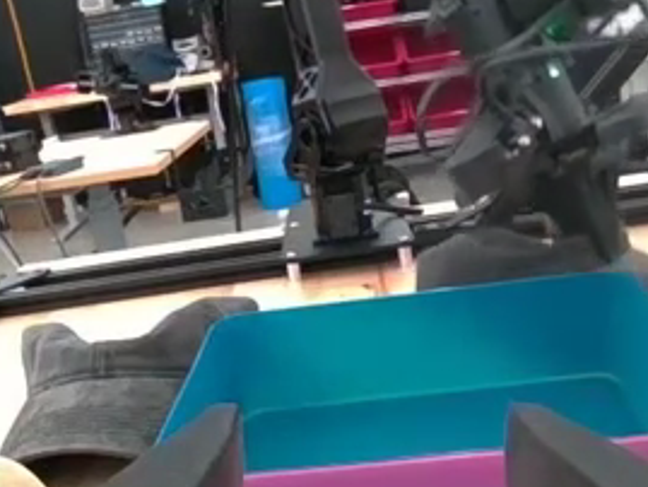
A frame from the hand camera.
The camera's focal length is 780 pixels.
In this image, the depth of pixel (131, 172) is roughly 80.4 inches.
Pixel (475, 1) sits 20.9 inches from the camera.
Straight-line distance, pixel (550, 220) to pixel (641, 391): 6.9 inches.
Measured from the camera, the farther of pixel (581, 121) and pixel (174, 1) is pixel (174, 1).
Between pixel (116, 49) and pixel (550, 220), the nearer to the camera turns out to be pixel (550, 220).
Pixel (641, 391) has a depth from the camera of 17.2 inches.
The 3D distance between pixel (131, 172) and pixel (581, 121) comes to 66.5 inches.
